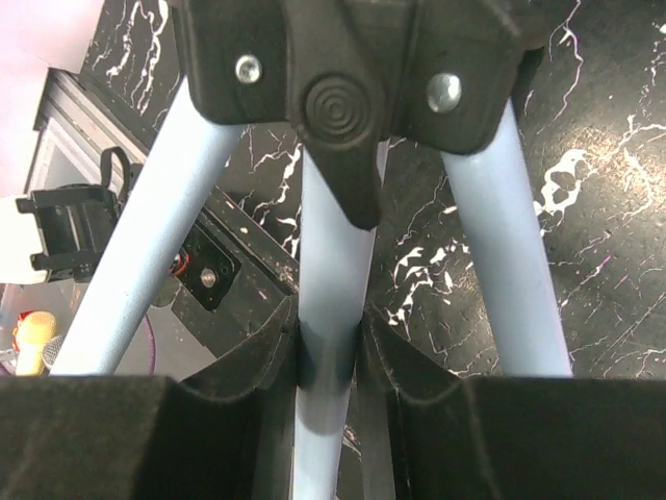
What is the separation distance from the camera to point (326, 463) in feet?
0.462

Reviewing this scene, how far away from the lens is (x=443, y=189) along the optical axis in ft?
1.015

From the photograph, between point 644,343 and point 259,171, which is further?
point 259,171

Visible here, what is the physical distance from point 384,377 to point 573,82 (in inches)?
10.62

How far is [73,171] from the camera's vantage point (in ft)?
1.829

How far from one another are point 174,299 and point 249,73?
0.444m

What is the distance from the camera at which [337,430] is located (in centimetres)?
13.6

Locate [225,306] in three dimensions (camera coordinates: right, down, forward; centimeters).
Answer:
(-11.6, 5.6, 43.7)

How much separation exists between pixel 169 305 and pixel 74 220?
0.171 meters

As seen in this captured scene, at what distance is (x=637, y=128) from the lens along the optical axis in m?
0.247

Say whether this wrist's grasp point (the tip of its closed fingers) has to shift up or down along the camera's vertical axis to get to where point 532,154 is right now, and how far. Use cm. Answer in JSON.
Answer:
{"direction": "up", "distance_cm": 8.8}

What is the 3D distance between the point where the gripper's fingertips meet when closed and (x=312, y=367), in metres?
0.031

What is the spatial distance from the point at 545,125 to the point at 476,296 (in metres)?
0.128

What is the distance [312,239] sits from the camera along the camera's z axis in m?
0.105

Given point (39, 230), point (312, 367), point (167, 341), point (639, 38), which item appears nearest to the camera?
point (312, 367)

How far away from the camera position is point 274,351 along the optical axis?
0.310ft

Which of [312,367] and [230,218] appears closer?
[312,367]

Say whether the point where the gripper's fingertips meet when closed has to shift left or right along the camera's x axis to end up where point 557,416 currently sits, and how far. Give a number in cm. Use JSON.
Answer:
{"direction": "right", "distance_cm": 1.9}

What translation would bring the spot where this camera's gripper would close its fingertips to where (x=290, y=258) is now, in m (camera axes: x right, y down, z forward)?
(-0.040, -0.015, 0.246)

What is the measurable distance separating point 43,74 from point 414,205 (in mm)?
545

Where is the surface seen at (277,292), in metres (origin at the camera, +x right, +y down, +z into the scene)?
(-0.056, 0.038, 0.405)

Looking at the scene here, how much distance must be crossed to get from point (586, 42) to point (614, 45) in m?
0.016

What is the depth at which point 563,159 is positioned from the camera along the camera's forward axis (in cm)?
26.8

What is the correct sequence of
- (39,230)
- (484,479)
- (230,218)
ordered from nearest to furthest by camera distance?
1. (484,479)
2. (39,230)
3. (230,218)

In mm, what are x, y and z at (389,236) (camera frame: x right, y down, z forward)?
(46, -14, 335)

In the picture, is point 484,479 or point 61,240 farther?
point 61,240

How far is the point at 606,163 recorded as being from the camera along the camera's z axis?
0.257 meters
